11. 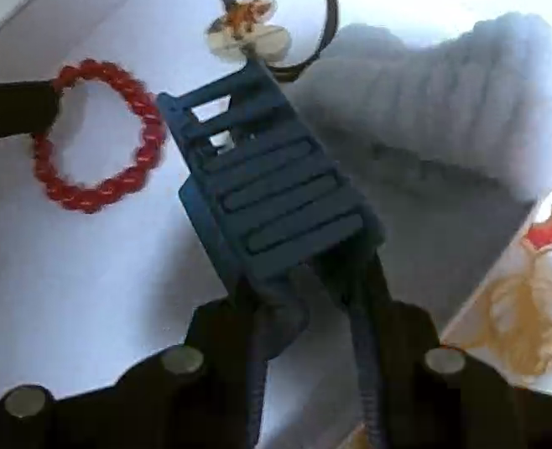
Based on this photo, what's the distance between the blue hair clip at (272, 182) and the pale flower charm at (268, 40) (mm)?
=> 100 millimetres
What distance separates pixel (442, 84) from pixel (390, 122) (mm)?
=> 17 millimetres
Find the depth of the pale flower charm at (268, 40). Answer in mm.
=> 191 millimetres
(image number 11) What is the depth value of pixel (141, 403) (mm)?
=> 72 millimetres
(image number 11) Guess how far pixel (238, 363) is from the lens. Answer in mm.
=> 85 millimetres
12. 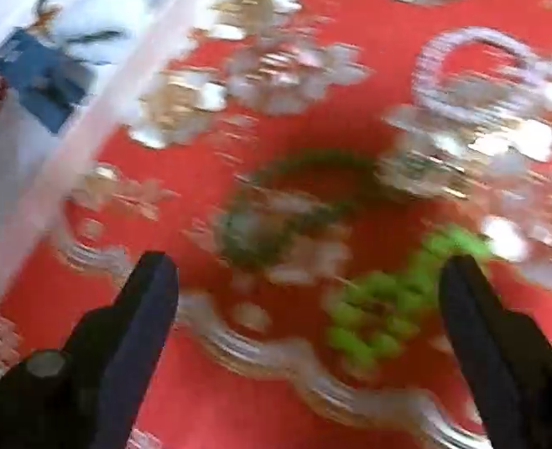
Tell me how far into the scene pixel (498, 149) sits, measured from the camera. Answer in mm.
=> 211 millimetres
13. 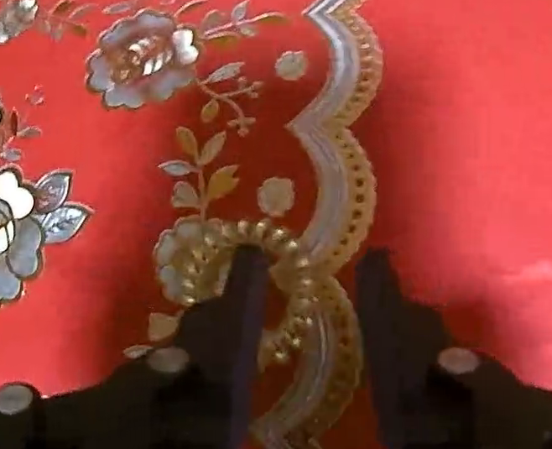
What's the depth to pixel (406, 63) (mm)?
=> 155 millimetres
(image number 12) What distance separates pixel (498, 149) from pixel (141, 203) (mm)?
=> 172 millimetres
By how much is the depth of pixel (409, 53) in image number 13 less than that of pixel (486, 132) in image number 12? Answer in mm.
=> 60 millimetres
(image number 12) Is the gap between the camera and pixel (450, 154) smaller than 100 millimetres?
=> No
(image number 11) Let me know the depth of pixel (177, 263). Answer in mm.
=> 171 millimetres
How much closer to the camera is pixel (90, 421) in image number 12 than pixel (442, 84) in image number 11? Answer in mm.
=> 47 millimetres
